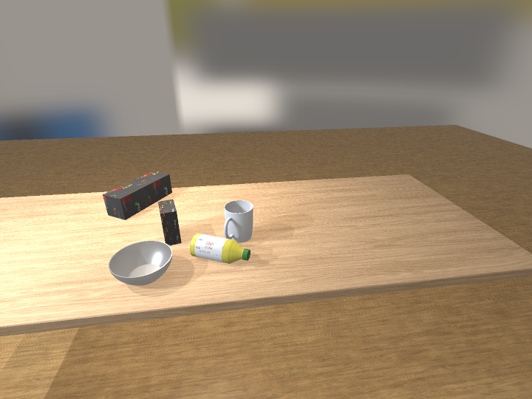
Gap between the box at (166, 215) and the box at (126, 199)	172 millimeters
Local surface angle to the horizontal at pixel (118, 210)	90 degrees
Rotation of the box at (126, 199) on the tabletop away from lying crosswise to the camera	66 degrees
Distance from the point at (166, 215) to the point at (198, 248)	140 millimeters
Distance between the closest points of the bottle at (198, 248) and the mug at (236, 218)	18 millimeters
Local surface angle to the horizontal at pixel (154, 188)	90 degrees
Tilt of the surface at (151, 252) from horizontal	56 degrees
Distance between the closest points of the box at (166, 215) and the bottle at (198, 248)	71 millimeters
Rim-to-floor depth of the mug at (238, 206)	100 millimeters
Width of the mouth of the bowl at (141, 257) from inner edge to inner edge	146 millimeters
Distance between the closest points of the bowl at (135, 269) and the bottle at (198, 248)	49 millimeters
